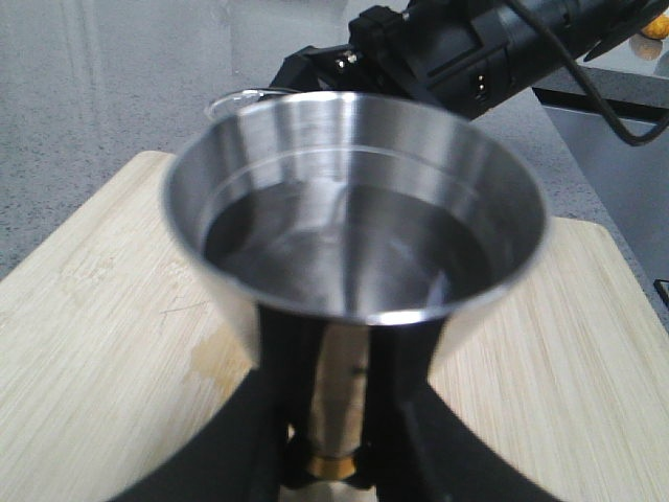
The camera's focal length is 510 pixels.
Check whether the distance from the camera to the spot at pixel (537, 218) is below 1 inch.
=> No
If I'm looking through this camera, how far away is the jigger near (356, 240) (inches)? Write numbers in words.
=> Three inches
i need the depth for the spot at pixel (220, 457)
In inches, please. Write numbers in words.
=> Three inches
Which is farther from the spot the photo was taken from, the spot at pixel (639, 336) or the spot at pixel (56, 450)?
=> The spot at pixel (639, 336)
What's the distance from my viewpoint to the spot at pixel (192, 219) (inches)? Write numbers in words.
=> Three inches
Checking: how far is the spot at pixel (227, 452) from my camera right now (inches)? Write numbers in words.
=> Three inches
